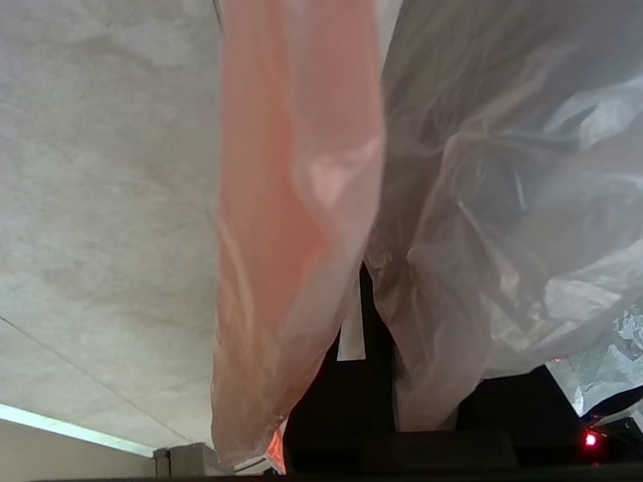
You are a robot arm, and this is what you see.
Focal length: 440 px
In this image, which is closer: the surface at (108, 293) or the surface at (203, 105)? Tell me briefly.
The surface at (203, 105) is nearer.
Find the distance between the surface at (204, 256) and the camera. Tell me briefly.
About 0.455 m from the camera.
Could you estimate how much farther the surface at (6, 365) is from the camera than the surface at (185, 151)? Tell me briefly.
0.157 m behind.
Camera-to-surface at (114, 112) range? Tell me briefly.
It's 0.323 m away.
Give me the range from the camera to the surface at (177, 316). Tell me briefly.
Roughly 0.520 m from the viewpoint.
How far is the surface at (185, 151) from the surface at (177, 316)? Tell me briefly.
I'd say 0.234 m.
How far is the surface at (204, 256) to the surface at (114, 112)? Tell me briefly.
approx 0.172 m
